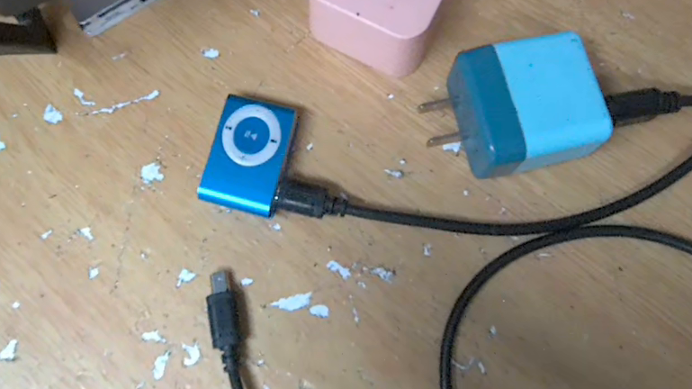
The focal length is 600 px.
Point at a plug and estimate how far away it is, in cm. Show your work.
Pixel: (525, 100)
Edge pixels: (499, 43), (530, 169)
Span in the image = sqrt((530 - 499)^2 + (169 - 43)^2) = 130 px
True span: about 4.2 cm
Depth = focal length * true span / span in the image = 600 * 4.2 / 130 = 19.4 cm
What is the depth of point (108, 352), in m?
0.221
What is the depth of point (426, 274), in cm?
21.9
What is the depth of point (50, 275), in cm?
23.1
